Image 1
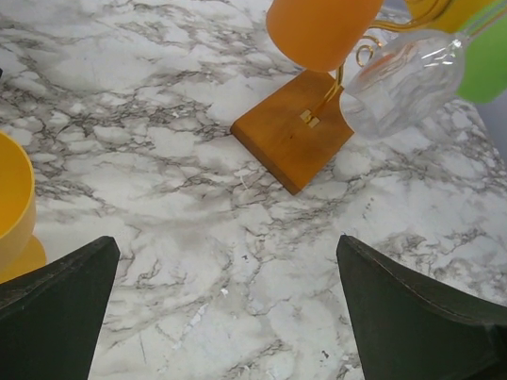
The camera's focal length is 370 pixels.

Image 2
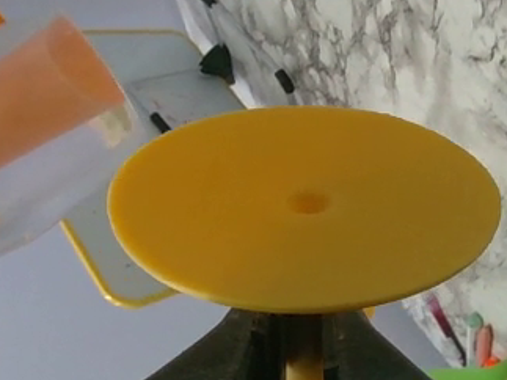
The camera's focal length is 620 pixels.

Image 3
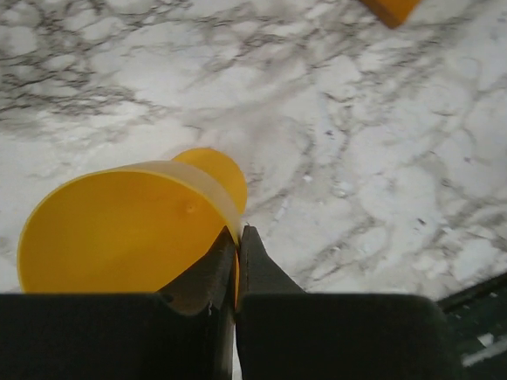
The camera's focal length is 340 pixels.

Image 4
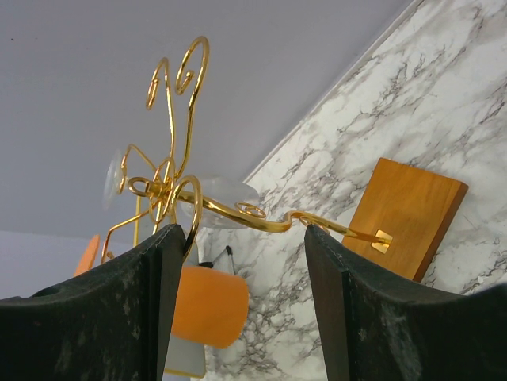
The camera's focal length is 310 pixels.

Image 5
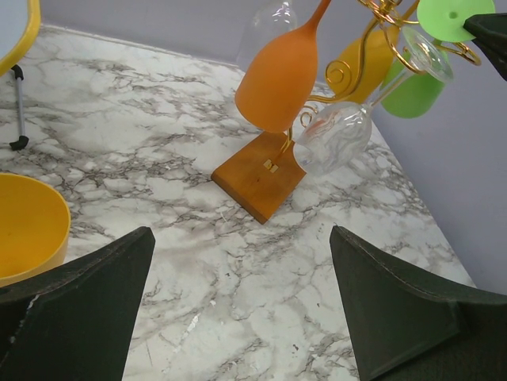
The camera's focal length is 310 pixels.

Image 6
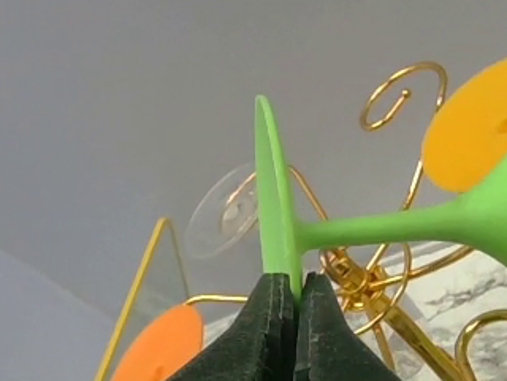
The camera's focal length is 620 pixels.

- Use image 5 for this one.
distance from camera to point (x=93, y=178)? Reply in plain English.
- From where the picture was taken, point (x=93, y=178) is about 43.1cm away.
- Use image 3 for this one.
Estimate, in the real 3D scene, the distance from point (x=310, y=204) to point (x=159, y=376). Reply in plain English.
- The straight-line distance between point (x=310, y=204) and point (x=159, y=376) is 29.4cm.
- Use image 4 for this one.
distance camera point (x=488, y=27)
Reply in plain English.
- The distance between the lens and point (x=488, y=27) is 38.4cm.
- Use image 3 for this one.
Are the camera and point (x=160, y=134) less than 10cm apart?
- nope
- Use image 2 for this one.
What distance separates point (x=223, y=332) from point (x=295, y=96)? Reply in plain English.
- As the crow flies, point (x=223, y=332) to point (x=295, y=96) is 53.0cm.
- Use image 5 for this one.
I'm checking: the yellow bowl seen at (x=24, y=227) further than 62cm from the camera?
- nope
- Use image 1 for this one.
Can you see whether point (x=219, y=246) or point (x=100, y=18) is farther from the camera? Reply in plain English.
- In terms of distance to the camera, between point (x=219, y=246) and point (x=100, y=18) the larger belongs to point (x=100, y=18).
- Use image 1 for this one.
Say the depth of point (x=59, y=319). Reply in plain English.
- Point (x=59, y=319) lies at roughly 10.0cm from the camera.
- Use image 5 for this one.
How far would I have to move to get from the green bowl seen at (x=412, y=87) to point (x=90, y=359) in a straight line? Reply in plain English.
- In the real scene, the green bowl seen at (x=412, y=87) and point (x=90, y=359) are separated by 43.3cm, point to point.
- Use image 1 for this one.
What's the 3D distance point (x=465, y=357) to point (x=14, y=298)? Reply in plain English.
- The Euclidean distance from point (x=465, y=357) to point (x=14, y=298) measures 9.5cm.
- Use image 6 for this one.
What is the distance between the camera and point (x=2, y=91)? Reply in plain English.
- The range from the camera to point (x=2, y=91) is 69.5cm.
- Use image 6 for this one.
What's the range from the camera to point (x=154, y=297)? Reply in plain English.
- Seen from the camera, point (x=154, y=297) lies at a depth of 68.0cm.
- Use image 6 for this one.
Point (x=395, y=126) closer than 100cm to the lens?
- yep
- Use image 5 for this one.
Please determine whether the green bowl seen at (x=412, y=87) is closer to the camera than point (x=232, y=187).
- yep
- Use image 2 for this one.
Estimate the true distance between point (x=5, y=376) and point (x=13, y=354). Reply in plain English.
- The straight-line distance between point (x=5, y=376) and point (x=13, y=354) is 3.0cm.
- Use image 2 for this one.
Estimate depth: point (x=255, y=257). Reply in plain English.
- The distance from the camera to point (x=255, y=257) is 9.9cm.
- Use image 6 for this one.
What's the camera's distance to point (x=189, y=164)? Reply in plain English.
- The distance from the camera to point (x=189, y=164) is 72.6cm.
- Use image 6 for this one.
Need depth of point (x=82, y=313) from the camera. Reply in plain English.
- The camera sees point (x=82, y=313) at a depth of 98.6cm.
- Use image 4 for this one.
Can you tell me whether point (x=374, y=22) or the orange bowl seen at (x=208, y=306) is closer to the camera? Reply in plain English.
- Of point (x=374, y=22) and the orange bowl seen at (x=208, y=306), the one in front from the camera's view is the orange bowl seen at (x=208, y=306).
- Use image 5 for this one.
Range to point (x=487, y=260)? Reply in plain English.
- The distance between the camera and point (x=487, y=260) comes out to 70.3cm.
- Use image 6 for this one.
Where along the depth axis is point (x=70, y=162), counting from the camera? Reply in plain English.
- The range from the camera to point (x=70, y=162) is 76.2cm.
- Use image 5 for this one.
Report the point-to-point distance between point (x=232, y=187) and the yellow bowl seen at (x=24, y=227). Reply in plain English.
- The distance separating point (x=232, y=187) and the yellow bowl seen at (x=24, y=227) is roughly 29.4cm.
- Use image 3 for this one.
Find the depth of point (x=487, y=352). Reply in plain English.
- The distance from the camera to point (x=487, y=352) is 38.6cm.
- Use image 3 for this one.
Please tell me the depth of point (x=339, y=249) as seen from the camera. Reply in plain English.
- Point (x=339, y=249) lies at roughly 33.9cm from the camera.
